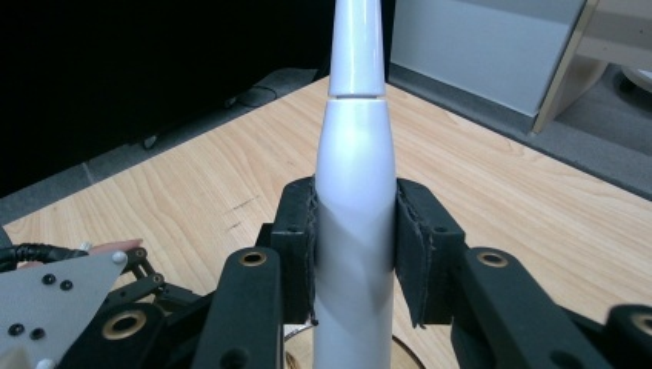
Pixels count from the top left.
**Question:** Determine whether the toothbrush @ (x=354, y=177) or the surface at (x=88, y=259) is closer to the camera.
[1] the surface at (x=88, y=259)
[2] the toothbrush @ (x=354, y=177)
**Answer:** 2

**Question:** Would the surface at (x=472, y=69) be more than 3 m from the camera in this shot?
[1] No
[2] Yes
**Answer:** 1

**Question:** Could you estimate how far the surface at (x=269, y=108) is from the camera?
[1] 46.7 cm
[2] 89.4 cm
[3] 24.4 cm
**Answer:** 1

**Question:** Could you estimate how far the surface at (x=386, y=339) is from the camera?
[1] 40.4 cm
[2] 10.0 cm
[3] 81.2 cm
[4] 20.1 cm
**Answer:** 2

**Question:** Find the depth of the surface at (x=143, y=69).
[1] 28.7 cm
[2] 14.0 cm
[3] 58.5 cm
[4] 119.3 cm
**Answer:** 4

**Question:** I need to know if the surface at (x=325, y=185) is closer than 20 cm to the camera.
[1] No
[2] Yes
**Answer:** 2

